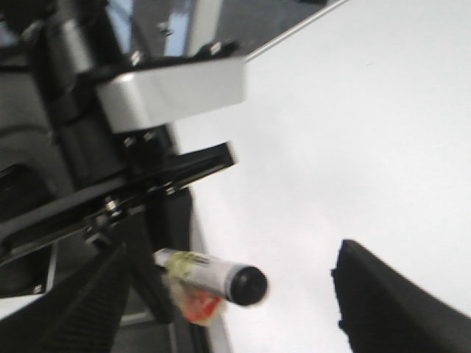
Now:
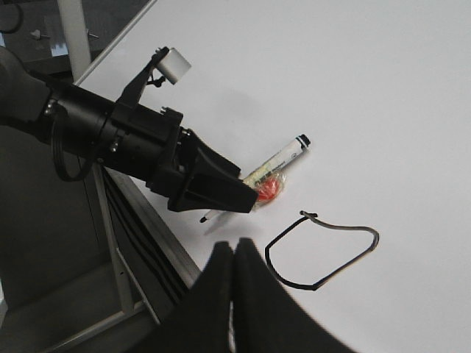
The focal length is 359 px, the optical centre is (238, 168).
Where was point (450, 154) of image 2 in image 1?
out of view
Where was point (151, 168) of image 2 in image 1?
moved
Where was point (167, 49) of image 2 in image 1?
moved
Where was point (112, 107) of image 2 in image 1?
moved
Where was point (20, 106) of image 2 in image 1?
moved
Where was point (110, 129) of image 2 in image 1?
moved
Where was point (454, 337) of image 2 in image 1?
out of view
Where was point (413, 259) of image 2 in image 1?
out of view
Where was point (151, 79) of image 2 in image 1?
moved
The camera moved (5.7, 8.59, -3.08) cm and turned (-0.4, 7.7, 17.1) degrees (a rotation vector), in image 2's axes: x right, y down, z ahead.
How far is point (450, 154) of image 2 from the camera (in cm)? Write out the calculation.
In image 1: out of view, so can't triangulate
Depth: about 30.5 cm
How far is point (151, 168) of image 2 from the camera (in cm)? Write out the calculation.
In image 1: it moved, so can't triangulate
Depth: about 29.3 cm
